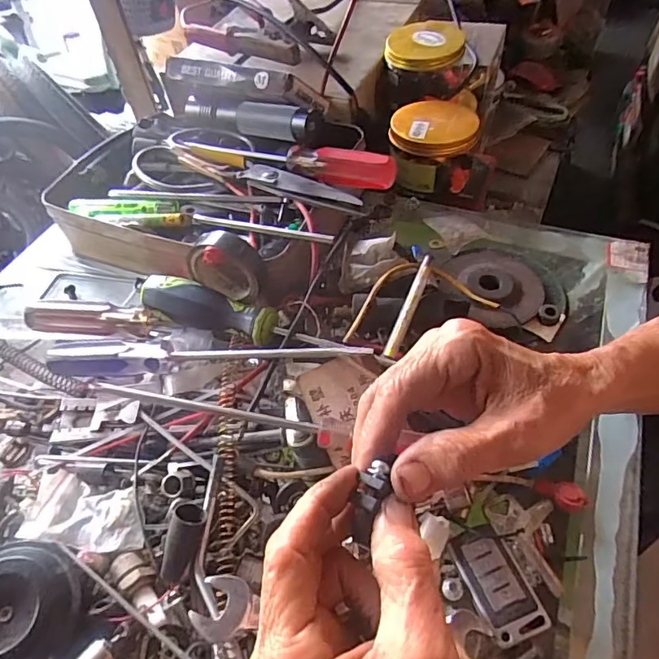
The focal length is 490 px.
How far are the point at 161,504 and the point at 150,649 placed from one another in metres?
0.078

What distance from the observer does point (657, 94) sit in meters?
1.876

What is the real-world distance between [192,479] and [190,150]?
292 mm

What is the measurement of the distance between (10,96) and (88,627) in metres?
2.142

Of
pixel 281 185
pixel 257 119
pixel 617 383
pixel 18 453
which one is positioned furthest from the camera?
pixel 257 119

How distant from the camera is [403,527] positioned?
0.192 meters

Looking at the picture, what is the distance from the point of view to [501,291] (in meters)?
0.392

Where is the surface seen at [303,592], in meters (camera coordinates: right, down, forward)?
(-0.009, 0.094, 0.176)

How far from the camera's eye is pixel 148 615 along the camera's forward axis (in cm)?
26.1

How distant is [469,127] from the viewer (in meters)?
0.460

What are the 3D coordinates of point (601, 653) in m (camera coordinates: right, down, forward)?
(0.143, 0.170, 0.258)

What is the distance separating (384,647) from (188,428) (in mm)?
200

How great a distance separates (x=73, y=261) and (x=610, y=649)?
498 millimetres

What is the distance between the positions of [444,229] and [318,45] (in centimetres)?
28.2

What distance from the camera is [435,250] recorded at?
0.438m

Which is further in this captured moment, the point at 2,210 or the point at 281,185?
the point at 2,210

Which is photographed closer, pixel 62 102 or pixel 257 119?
pixel 257 119

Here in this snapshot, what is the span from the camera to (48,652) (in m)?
0.247

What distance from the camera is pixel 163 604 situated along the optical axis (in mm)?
266

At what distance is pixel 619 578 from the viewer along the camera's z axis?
0.925ft

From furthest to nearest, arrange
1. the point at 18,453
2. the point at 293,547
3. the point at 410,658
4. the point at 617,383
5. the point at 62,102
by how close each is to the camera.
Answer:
the point at 62,102, the point at 18,453, the point at 617,383, the point at 293,547, the point at 410,658

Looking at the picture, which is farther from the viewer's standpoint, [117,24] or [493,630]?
[117,24]

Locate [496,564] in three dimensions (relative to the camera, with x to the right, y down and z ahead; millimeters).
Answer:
(92, 130, 272)
